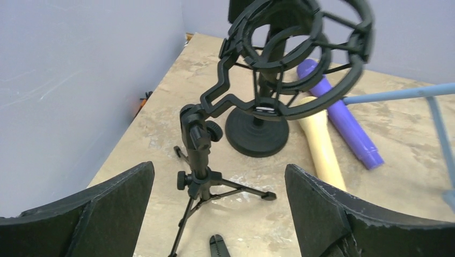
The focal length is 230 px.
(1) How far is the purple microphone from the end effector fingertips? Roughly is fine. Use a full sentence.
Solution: From the end effector fingertips to the purple microphone it is 31 centimetres.
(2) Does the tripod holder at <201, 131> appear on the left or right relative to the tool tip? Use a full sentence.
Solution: Compared with the jaws, the tripod holder at <201, 131> is off to the left.
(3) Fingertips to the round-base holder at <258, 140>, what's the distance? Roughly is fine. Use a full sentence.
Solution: Measured from the fingertips, the round-base holder at <258, 140> is 23 centimetres away.
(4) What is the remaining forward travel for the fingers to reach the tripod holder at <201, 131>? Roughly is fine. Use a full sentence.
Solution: In the pointing direction, the distance still to close between the jaws and the tripod holder at <201, 131> is 3 centimetres.
